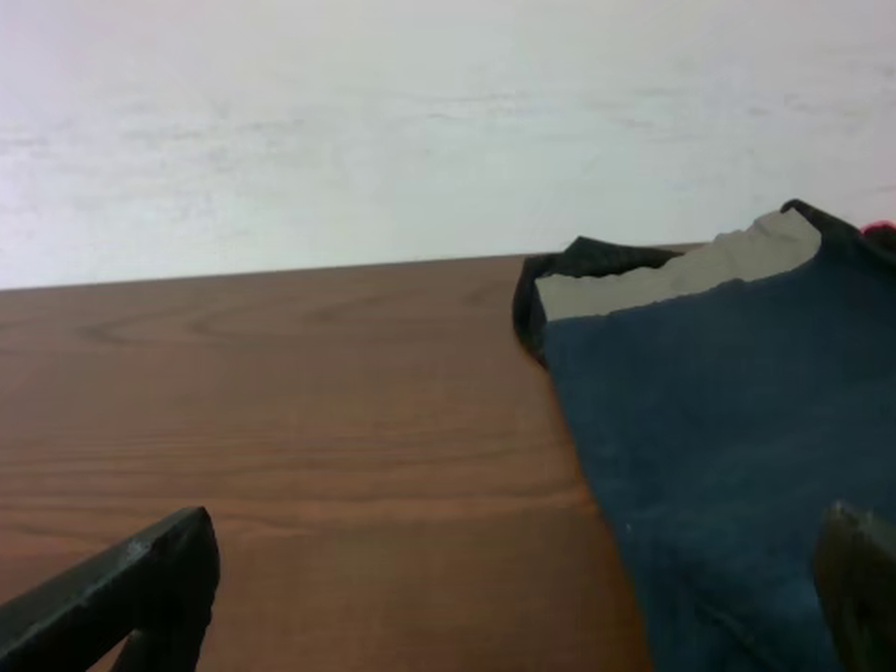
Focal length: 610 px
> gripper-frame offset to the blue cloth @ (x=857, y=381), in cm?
Right by 20.9 cm, down by 10.7 cm, forward by 25.0 cm.
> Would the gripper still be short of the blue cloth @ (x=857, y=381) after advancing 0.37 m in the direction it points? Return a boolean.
False
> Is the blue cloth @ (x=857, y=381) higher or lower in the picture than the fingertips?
Higher.
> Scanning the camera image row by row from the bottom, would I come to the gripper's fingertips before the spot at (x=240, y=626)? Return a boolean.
False.
